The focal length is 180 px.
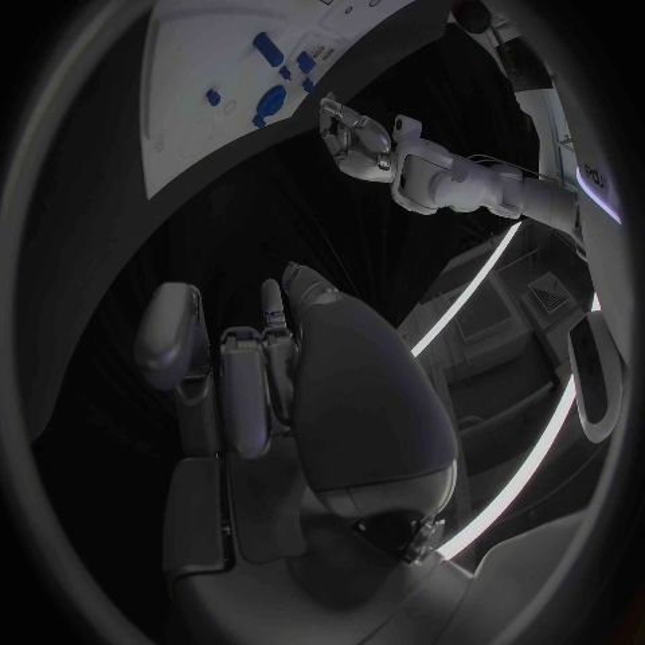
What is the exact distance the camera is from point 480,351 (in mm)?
1676

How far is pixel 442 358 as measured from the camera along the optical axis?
1.912 metres

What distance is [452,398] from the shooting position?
5.611 ft

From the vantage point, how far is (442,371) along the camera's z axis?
184.8 cm

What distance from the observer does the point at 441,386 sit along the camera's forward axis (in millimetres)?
1800
